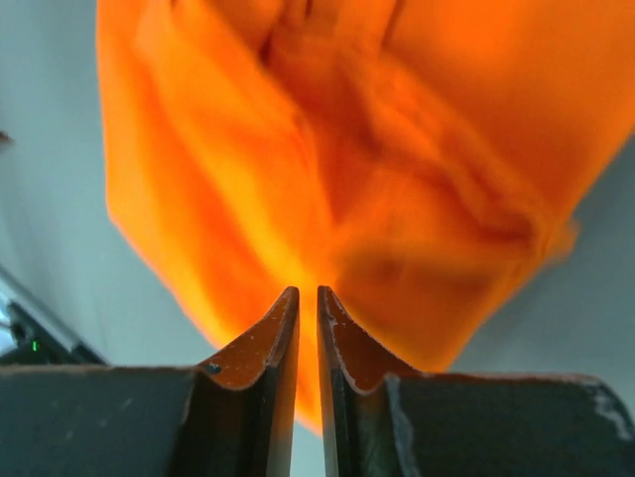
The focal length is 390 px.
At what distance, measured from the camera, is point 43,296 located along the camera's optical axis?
1.425 feet

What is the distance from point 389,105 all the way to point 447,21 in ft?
0.089

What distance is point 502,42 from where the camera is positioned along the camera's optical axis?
0.101 m

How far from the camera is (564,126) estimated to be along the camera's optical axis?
0.329ft

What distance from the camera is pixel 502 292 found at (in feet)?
0.408

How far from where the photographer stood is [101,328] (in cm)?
36.1

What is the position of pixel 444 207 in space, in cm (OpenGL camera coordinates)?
(4.0, 1.1, -12.3)

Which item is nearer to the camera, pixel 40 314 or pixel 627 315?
pixel 627 315

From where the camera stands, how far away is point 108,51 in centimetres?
16.7

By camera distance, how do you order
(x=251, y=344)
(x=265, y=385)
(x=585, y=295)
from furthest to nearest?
(x=585, y=295), (x=251, y=344), (x=265, y=385)

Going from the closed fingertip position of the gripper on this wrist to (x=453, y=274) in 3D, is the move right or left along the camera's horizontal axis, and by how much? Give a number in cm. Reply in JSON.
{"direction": "right", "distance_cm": 4.9}

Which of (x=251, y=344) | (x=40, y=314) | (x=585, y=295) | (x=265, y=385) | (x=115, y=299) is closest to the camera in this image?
(x=265, y=385)

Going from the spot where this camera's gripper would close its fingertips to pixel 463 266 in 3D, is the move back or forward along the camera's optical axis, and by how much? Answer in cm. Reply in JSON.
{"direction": "back", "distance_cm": 2.5}

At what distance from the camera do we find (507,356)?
13.6 centimetres

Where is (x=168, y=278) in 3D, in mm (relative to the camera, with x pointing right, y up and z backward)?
(-77, -19, -199)

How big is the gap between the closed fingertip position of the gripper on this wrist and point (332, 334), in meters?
0.053

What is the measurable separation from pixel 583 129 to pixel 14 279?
0.589m

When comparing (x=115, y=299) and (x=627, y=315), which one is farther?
(x=115, y=299)

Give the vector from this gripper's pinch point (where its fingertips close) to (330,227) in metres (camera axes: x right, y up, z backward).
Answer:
(0.009, 0.026, 0.005)

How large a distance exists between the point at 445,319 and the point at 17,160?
1.231 feet

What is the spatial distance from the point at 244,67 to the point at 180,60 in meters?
0.029

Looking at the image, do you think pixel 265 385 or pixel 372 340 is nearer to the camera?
pixel 265 385

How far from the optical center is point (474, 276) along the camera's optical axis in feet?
0.409

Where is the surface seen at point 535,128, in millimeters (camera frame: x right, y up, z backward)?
(59, 31, -104)

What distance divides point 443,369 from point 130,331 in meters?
0.272

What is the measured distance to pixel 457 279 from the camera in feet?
0.420

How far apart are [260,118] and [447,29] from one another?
0.067m
